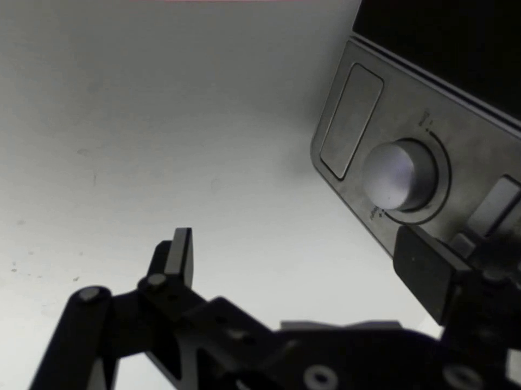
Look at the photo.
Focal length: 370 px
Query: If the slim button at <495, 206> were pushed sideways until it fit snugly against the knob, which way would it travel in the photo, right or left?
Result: Left.
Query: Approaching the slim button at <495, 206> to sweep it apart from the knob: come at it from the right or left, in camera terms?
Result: Left.
